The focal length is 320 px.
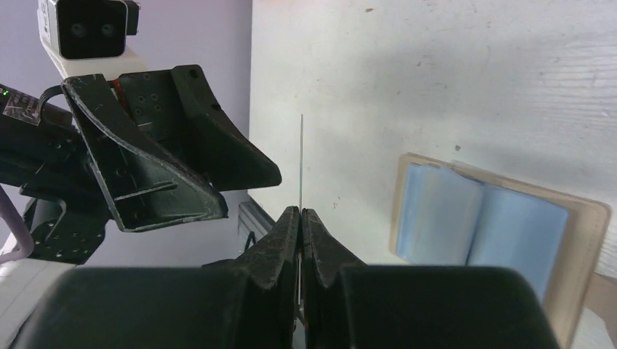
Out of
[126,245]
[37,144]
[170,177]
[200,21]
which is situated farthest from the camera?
[126,245]

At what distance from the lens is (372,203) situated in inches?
14.14

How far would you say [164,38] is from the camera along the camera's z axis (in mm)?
638

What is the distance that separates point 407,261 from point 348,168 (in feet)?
0.437

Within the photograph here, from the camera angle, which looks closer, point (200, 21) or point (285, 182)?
point (285, 182)

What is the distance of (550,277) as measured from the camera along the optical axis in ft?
0.666

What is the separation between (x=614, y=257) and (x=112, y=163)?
0.301m

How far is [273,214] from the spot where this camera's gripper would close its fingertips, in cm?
48.5

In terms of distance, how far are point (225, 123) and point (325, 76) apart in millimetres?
237

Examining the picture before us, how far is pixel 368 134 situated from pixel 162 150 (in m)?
0.233

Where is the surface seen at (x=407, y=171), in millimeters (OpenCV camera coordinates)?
(99, -2, 308)

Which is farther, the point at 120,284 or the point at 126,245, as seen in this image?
the point at 126,245

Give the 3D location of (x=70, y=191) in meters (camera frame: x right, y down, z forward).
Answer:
(-0.205, 0.015, 0.271)

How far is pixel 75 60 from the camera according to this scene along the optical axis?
0.677 feet

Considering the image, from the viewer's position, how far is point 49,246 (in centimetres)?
28.3

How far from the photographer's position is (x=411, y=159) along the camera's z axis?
30.3 centimetres

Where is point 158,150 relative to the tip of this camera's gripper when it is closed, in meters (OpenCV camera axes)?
(-0.083, -0.032, 0.034)

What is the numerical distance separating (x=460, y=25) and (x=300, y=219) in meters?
0.222

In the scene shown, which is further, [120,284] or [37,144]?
[37,144]

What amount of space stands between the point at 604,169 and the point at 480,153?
74 millimetres

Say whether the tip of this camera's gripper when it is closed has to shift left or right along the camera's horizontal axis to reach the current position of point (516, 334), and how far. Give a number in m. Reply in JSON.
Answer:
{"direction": "right", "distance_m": 0.023}

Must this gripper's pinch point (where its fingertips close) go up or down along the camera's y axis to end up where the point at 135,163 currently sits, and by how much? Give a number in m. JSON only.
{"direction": "up", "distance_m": 0.025}

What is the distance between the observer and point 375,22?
33.3 cm

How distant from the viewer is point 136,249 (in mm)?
723

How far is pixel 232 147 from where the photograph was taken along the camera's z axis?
0.218 m

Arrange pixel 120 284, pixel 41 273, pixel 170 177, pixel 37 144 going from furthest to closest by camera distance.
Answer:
1. pixel 41 273
2. pixel 37 144
3. pixel 170 177
4. pixel 120 284

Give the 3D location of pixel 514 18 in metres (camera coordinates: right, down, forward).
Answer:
(0.142, -0.106, 0.213)
